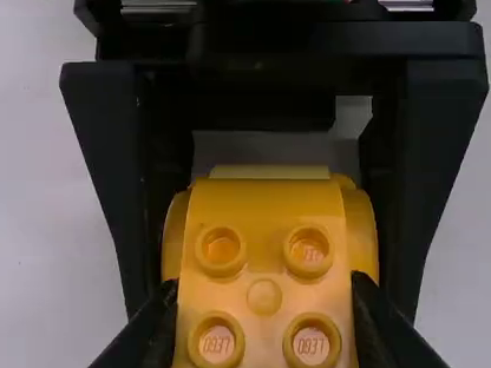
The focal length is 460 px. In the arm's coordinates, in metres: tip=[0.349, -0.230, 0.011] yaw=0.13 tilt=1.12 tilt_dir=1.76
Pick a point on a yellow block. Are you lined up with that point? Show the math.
Yellow block: at (264, 248)
Going straight down, the gripper lands at: (265, 301)
Error right in the image ≈ 0.001 m
Error up in the image ≈ 0.006 m
Image right, in the arm's axes = (cos(yaw), sin(yaw)) = (cos(0.13), sin(0.13)) = (0.992, 0.130)
Image up, in the arm's axes = (-sin(yaw), cos(yaw)) = (-0.130, 0.992)
Move = error right · image right + error up · image up = 0.001 · (0.992, 0.130) + 0.006 · (-0.130, 0.992) = (0.000, 0.006) m
Target = tip + move = (0.349, -0.230) + (0.000, 0.006) = (0.349, -0.224) m
Distance to move = √(0.000² + 0.006²) = 0.006 m
Lined up (within 0.02 m)? 0.006 < 0.02, so yes
